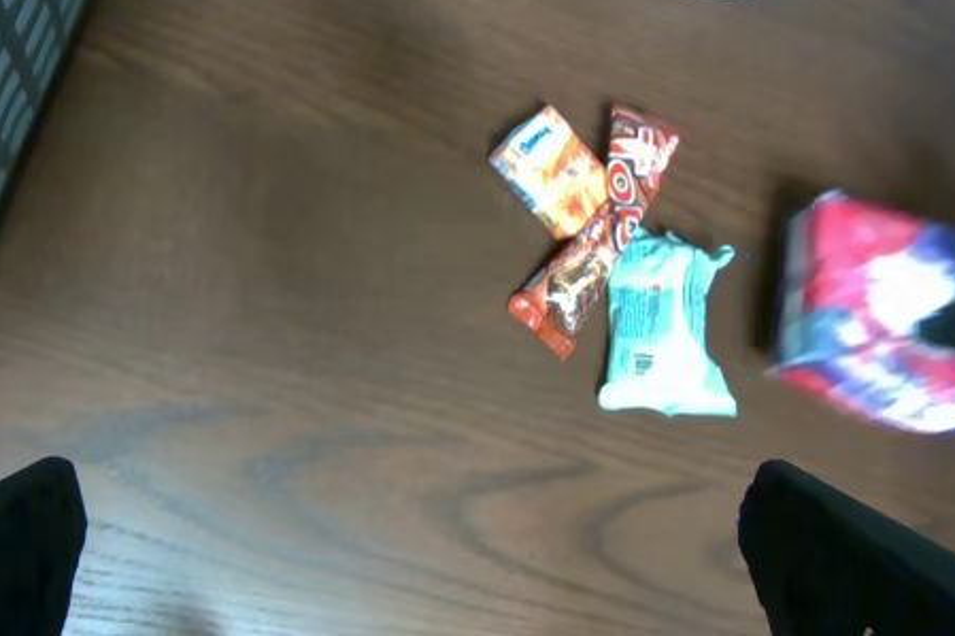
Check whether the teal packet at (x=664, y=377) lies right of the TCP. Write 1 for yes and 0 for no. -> 1
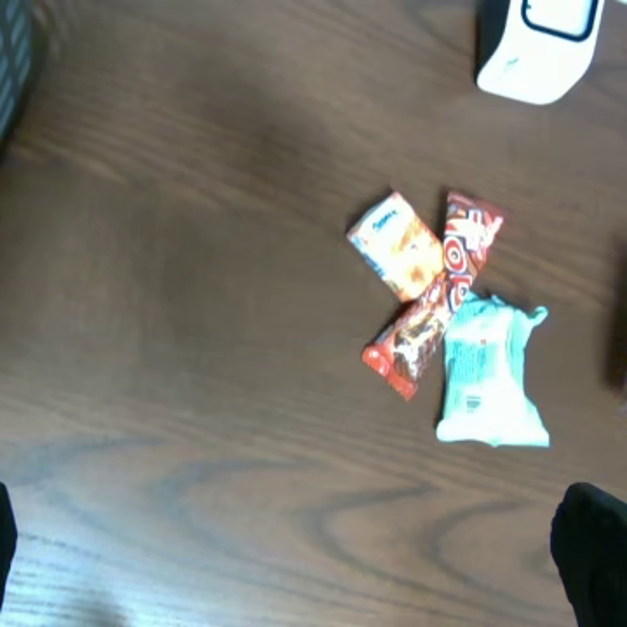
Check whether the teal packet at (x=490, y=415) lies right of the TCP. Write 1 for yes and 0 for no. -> 1
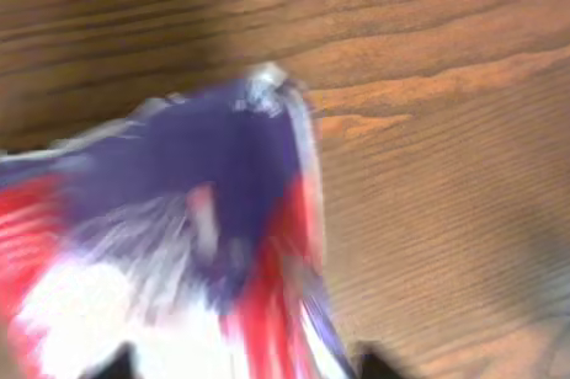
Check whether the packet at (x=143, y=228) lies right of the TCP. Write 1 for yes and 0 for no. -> 0
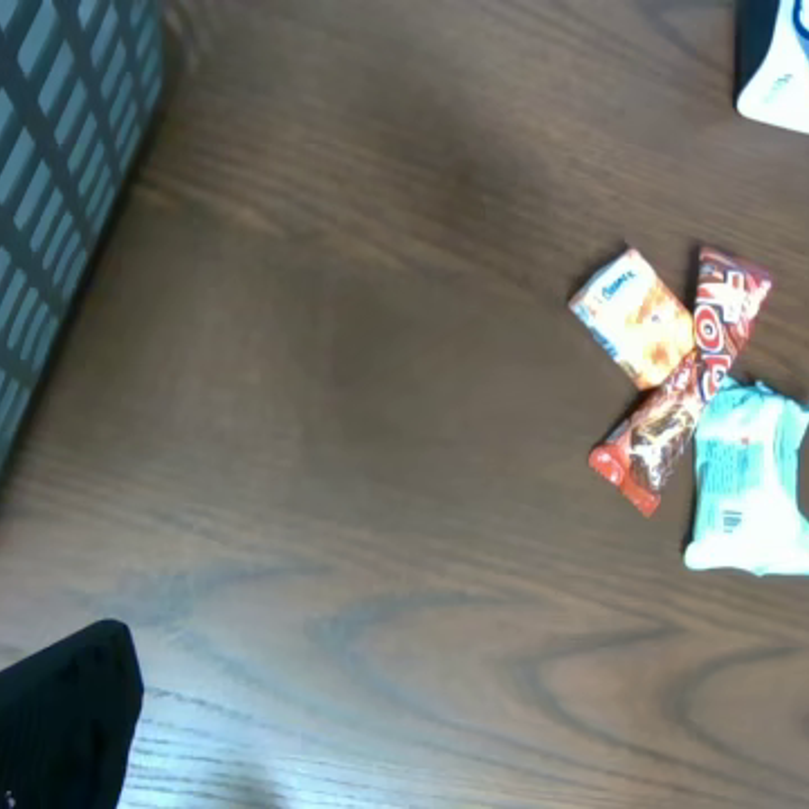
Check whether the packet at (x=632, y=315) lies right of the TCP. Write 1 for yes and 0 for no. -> 1
